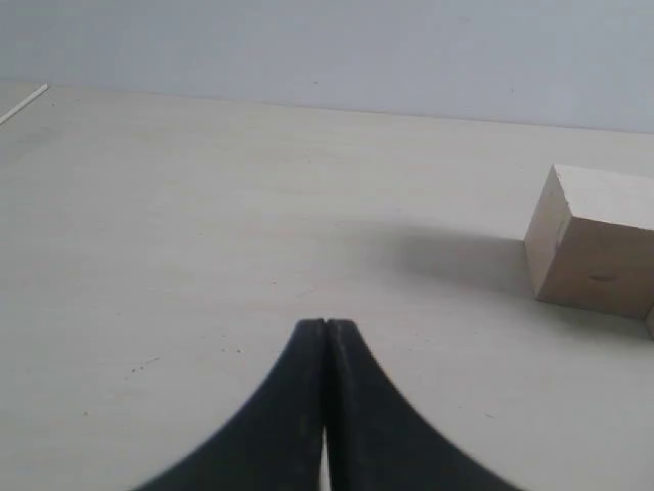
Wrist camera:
Euclidean distance pixel [203, 237] to the large cube located at [597, 240]	11.8 in
camera-to-large cube located at [597, 240] distance	13.8 in
closer one (pixel [38, 403], pixel [470, 41])	pixel [38, 403]
shallower of pixel [234, 43] and pixel [311, 394]	pixel [311, 394]
nearer the camera, pixel [203, 237] or pixel [437, 82]	pixel [203, 237]
measured depth of pixel [609, 257]	14.0 in
Distance (pixel [470, 41], pixel [437, 82])	2.3 in
